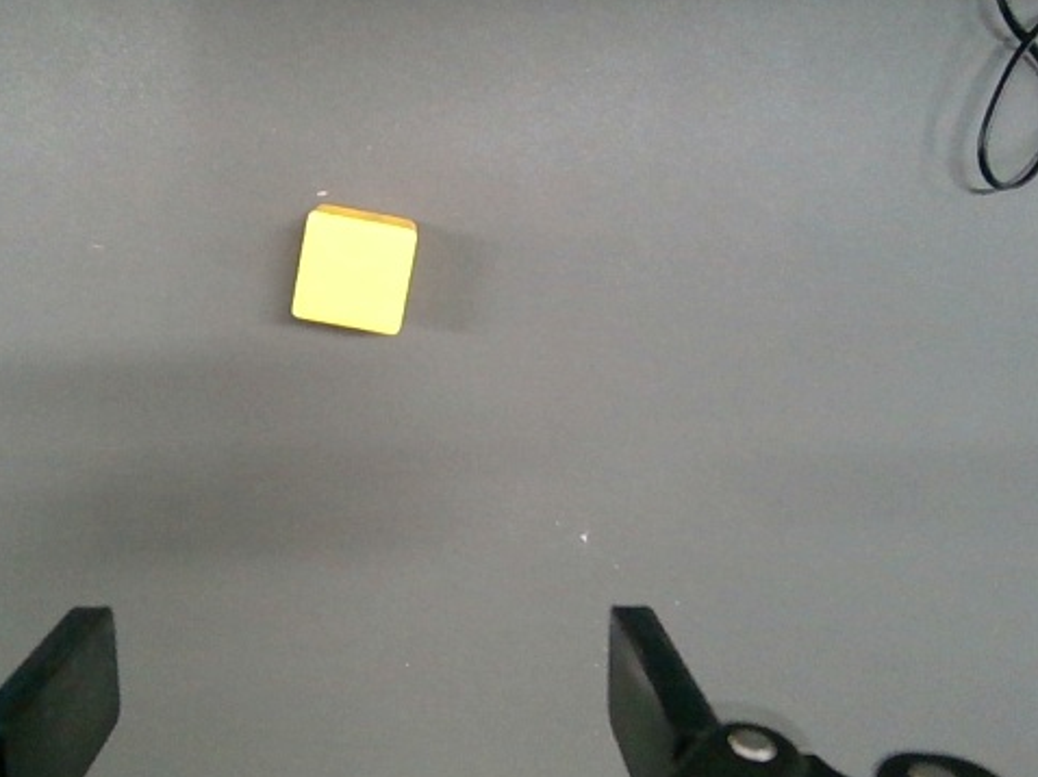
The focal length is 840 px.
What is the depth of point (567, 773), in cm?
49.5
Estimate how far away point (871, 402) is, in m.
0.446
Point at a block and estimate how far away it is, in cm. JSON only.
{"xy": [359, 255], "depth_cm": 37.7}
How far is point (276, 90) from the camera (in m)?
0.410
